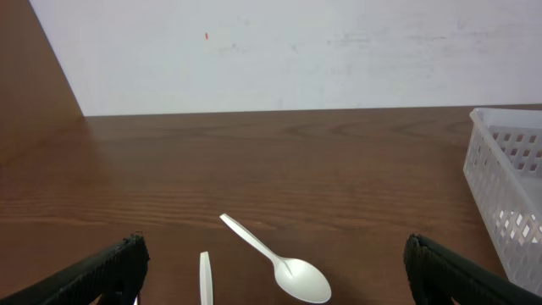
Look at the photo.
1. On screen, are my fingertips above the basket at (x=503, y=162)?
No.
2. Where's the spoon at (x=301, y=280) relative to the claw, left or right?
Right.
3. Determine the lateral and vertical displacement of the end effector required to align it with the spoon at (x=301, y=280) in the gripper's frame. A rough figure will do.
Right: 3 centimeters; down: 15 centimeters.
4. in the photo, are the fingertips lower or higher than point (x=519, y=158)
Lower.
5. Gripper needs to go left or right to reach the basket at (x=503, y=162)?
Right.
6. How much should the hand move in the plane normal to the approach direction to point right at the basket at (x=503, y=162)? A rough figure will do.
Right: 22 centimeters; down: 5 centimeters.
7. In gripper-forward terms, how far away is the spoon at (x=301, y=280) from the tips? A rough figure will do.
Approx. 11 centimeters.
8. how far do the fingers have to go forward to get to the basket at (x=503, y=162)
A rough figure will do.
Approx. 16 centimeters.
